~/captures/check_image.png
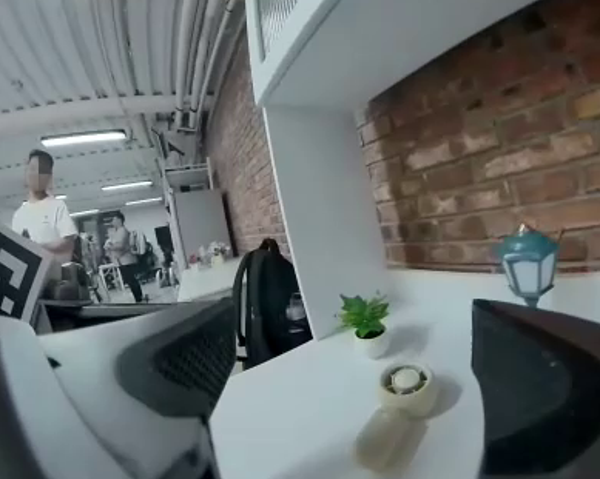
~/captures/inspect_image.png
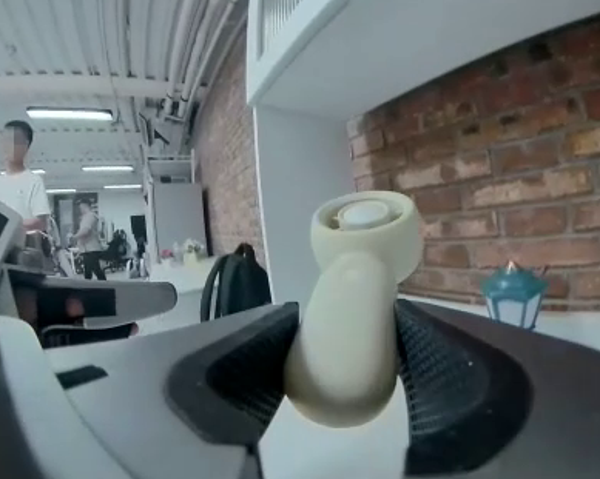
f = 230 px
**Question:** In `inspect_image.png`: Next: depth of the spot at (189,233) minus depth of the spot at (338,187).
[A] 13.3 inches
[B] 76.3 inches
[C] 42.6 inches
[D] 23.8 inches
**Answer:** B

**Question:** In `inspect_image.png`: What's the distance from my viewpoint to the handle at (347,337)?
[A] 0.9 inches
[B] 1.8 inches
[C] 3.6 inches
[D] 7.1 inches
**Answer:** C

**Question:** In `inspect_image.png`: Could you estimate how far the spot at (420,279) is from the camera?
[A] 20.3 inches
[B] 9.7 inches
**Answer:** A

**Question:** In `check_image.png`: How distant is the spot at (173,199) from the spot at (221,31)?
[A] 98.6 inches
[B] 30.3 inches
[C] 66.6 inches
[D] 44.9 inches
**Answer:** C

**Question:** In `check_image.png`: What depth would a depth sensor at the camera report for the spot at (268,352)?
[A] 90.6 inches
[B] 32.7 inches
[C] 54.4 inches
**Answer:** B

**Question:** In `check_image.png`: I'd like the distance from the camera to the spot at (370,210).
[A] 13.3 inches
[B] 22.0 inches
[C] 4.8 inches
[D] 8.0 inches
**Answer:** B

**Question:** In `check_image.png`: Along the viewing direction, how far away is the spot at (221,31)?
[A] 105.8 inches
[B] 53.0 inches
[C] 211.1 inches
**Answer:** B

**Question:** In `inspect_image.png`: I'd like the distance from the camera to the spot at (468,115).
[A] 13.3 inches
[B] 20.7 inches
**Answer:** A

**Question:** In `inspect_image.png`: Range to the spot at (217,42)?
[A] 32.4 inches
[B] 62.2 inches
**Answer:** B

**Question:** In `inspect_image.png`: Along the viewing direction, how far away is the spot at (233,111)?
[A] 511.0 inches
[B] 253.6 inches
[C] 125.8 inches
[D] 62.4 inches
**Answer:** D

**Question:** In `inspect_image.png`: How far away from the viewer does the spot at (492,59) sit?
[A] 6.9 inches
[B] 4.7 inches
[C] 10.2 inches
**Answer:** C

